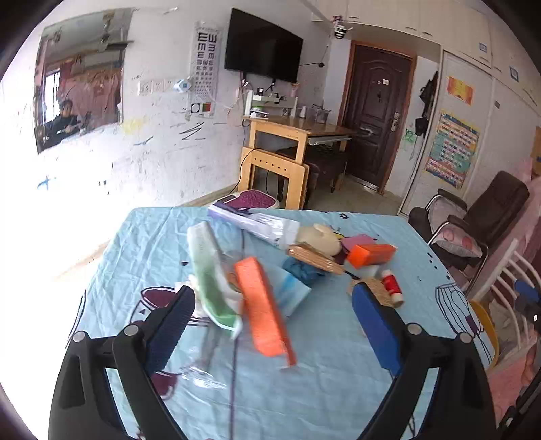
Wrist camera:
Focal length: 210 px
How wide is the orange box from the gripper's point of view? Use cm. -> 3.0 centimeters
I want to know how far the long pale carton at pixel (254,225) is from the orange box at pixel (262,306). Use cm. -> 13.8 centimeters
Does the orange box or the long pale carton sit farther from the camera? -> The long pale carton
